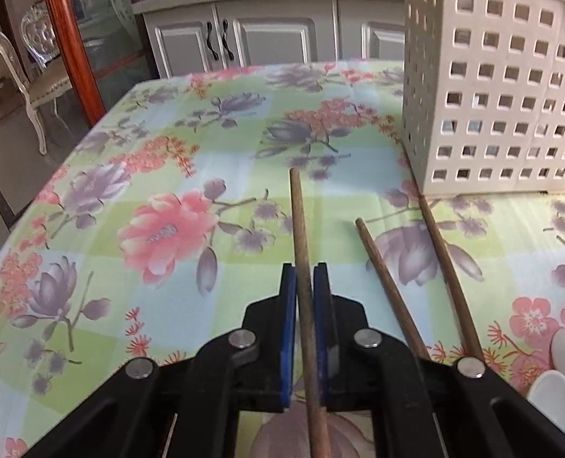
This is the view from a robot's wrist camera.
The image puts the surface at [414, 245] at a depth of 18.9 cm.
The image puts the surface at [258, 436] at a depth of 13.0 cm.
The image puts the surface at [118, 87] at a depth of 118.5 cm.
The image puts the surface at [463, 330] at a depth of 14.6 cm.
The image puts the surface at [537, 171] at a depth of 17.9 cm.
